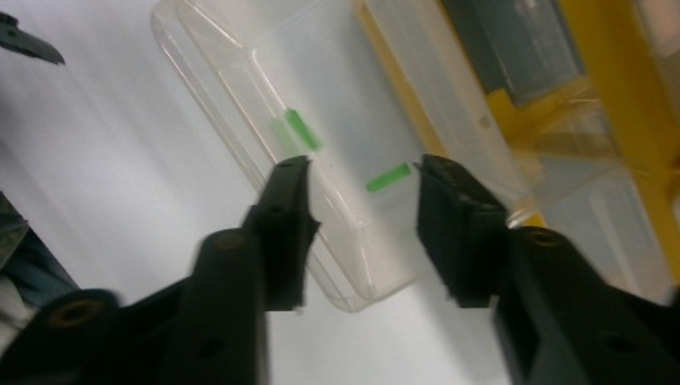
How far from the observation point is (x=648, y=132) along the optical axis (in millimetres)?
108

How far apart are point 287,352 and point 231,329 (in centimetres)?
32.2

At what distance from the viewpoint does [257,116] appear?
302 millimetres

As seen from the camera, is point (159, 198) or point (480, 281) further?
point (159, 198)

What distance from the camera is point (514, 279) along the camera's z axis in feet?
0.243

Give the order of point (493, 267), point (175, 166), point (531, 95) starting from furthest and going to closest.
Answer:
point (175, 166) > point (531, 95) > point (493, 267)

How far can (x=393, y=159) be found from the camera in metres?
0.315

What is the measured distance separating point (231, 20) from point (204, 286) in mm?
284

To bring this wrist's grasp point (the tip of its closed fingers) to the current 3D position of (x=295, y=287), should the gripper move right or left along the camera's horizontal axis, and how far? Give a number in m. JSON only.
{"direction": "left", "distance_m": 0.019}

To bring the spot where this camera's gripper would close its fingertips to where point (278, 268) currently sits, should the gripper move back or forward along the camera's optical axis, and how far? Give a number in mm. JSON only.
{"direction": "back", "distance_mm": 29}

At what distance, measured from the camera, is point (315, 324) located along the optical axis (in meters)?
0.338

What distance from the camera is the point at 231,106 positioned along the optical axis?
0.299 metres

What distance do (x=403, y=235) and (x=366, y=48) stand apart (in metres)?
0.169

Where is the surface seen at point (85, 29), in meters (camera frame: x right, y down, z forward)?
(-0.208, -0.133, 0.284)

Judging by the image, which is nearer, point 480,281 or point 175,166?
point 480,281

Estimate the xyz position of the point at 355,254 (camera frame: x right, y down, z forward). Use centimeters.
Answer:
(1.5, 5.8, 32.8)

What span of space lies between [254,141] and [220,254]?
0.245 metres

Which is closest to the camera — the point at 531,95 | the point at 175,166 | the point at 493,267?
the point at 493,267

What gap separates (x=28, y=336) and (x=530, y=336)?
0.089 metres

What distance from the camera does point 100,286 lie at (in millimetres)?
321

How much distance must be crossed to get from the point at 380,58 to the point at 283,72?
8.4 cm

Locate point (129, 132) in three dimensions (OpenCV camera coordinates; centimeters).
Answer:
(-18.1, -5.2, 29.9)

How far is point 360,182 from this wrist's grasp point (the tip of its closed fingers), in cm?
20.5

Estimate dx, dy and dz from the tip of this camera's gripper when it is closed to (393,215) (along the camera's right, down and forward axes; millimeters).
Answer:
(42, 15, 212)

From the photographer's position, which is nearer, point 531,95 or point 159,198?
point 531,95

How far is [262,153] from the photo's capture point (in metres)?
0.307

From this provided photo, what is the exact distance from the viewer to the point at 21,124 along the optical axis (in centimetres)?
29.5
